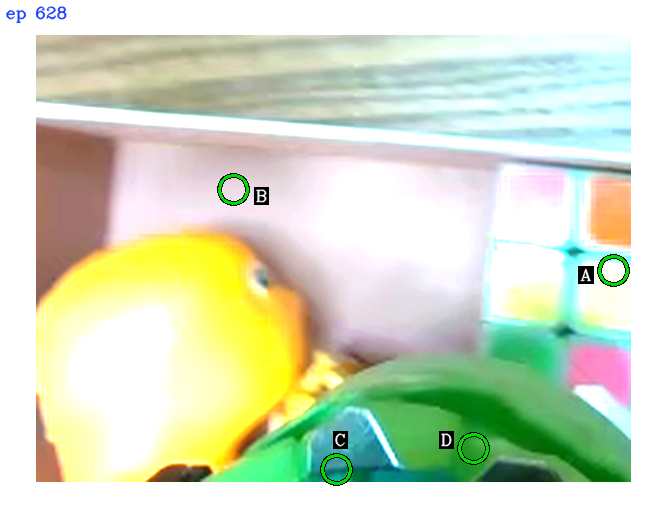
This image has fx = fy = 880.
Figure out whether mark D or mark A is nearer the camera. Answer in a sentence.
Of mark A and mark D, nearest the camera position is mark D.
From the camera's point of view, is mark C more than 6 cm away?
yes
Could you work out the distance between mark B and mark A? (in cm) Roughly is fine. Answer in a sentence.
The real-world distance between mark B and mark A is approximately 13 cm.
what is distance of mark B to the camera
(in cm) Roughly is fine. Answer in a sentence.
The distance between the camera and mark B comes out to 28 cm.
